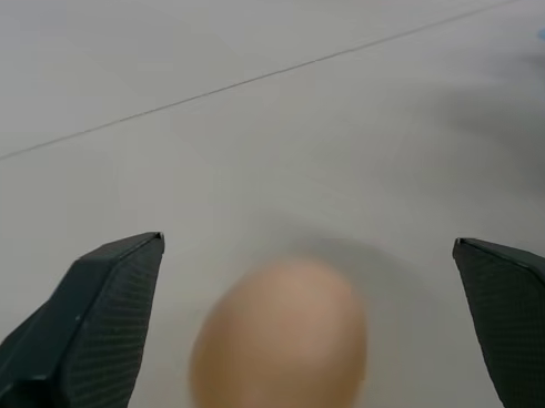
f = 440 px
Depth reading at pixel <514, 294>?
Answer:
Approximately 7.6 centimetres
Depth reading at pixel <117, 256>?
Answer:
Approximately 7.8 centimetres
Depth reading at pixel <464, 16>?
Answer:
Approximately 27.0 centimetres
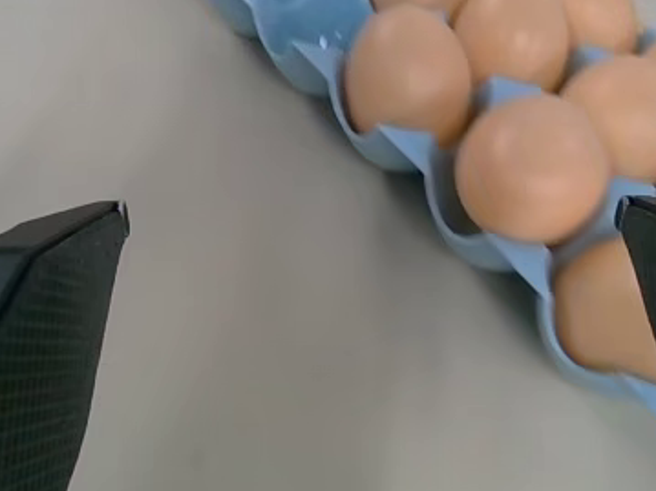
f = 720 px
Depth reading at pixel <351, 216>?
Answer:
Approximately 23.6 centimetres
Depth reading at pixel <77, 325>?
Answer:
Approximately 8.5 centimetres
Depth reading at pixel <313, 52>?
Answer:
Approximately 23.6 centimetres
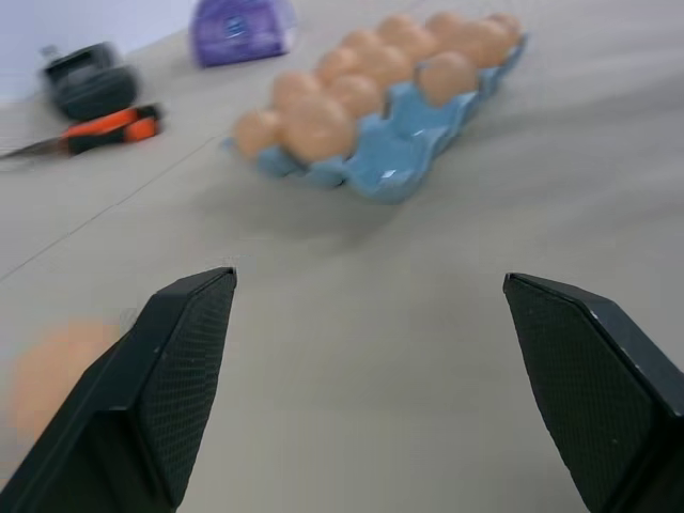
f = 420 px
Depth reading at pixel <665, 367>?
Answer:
Approximately 6.2 centimetres
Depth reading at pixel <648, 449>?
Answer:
Approximately 5.8 centimetres
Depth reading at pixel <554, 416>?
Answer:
Approximately 7.8 centimetres
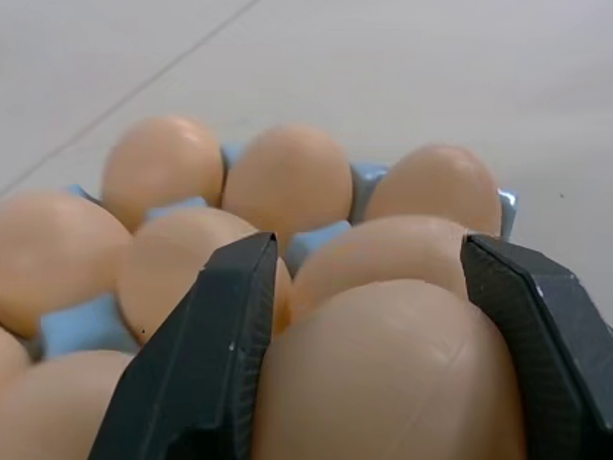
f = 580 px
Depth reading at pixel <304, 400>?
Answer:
Approximately 7.2 centimetres
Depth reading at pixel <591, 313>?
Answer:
Approximately 6.9 centimetres
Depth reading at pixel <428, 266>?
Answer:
Approximately 13.1 centimetres
